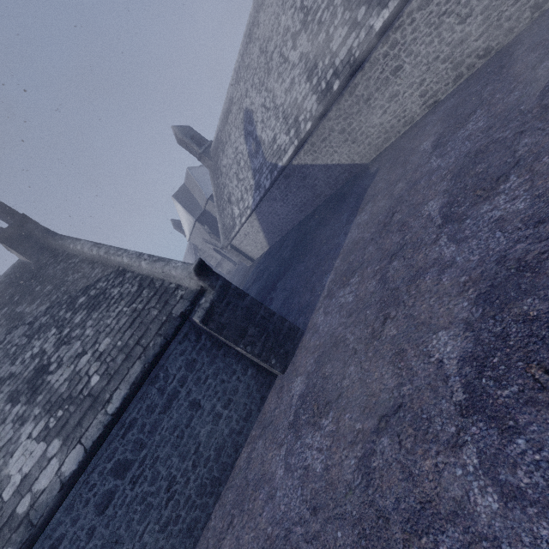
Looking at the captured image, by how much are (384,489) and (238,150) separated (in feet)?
66.1

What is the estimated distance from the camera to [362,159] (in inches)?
471

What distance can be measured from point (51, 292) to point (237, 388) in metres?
6.78

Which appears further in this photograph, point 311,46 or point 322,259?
point 311,46

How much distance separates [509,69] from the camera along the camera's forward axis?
6.32m

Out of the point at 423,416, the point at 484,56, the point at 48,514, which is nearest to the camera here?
the point at 423,416

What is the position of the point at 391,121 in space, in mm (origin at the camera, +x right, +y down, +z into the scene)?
(4332, -5665, 10156)

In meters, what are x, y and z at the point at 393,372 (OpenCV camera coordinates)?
(1.71, 1.41, 3.95)

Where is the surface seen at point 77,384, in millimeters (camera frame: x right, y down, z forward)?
(-4412, 2471, 6152)

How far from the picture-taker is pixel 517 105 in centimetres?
522

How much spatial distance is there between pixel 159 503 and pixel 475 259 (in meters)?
7.25

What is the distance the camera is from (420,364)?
3.64 metres

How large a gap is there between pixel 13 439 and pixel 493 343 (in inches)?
350

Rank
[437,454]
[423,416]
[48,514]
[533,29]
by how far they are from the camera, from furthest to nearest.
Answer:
[533,29] → [48,514] → [423,416] → [437,454]

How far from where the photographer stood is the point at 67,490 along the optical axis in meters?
4.93

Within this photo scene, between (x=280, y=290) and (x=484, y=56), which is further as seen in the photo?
(x=280, y=290)

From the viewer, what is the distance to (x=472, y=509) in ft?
7.70

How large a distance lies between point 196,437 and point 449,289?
5.80 m

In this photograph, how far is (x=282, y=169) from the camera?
1441cm

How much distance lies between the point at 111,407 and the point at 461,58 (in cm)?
1263

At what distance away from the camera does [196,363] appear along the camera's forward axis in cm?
639

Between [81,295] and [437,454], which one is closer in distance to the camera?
[437,454]

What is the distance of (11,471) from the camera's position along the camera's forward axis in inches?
213
